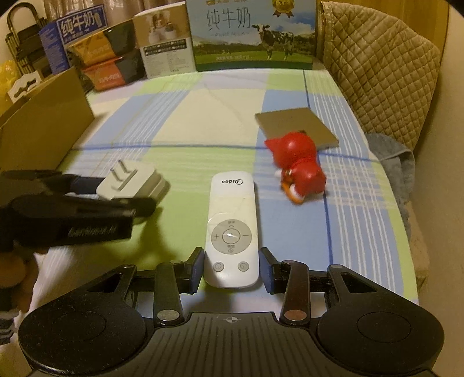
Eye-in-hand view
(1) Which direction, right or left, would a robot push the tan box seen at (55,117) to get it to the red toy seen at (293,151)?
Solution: right
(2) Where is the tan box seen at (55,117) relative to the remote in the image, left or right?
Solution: left
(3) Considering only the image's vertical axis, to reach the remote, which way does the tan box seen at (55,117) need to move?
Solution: down
